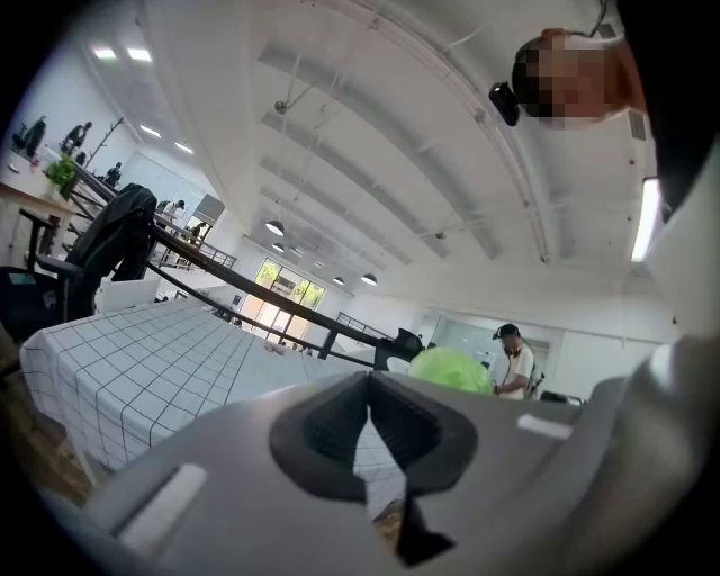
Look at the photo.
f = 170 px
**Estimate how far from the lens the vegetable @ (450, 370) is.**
around 0.15 m

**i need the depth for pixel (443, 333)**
around 5.08 m

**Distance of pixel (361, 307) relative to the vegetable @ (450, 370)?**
around 5.93 m

